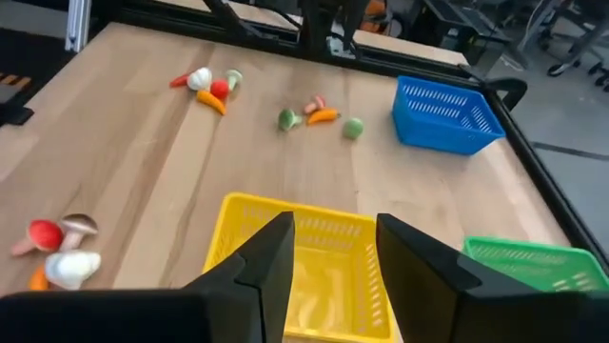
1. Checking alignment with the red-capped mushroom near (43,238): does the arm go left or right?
To bring the tool in line with the red-capped mushroom near (43,238), nudge it left.
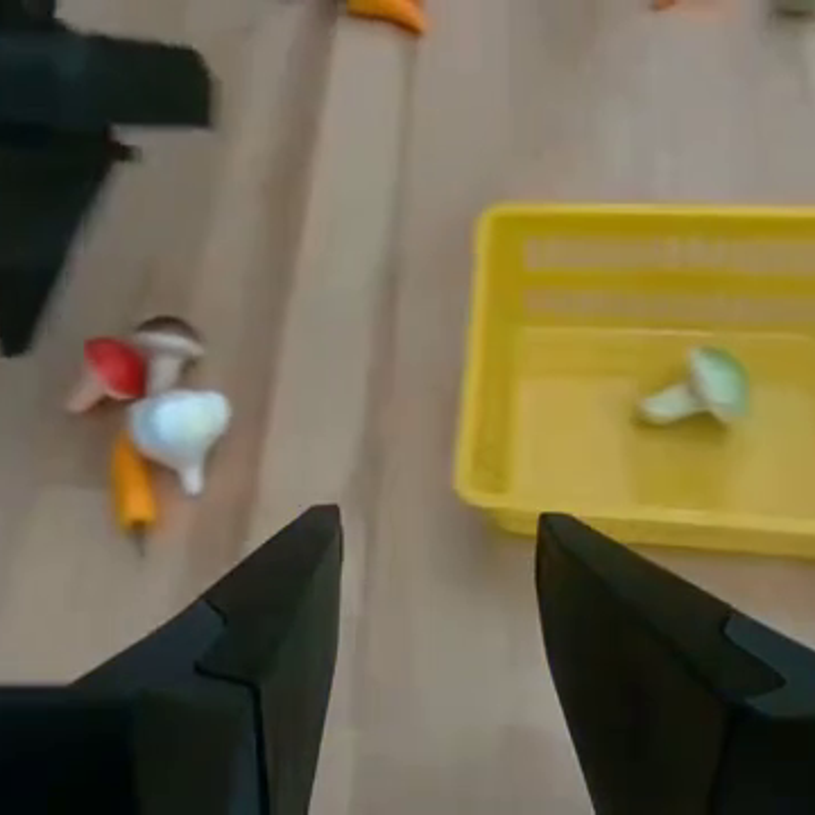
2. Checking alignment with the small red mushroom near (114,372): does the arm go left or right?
To bring the tool in line with the small red mushroom near (114,372), nudge it left.
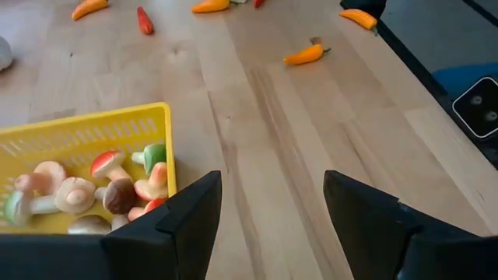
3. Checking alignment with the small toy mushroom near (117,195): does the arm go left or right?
To bring the tool in line with the small toy mushroom near (117,195), nudge it left.
